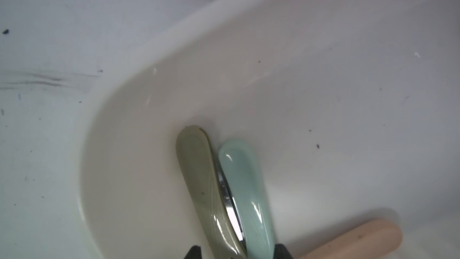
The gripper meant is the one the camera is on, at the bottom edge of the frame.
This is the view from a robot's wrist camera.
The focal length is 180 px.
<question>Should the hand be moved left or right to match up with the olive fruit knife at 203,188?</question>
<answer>left</answer>
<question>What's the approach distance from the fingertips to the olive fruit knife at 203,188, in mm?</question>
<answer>25</answer>
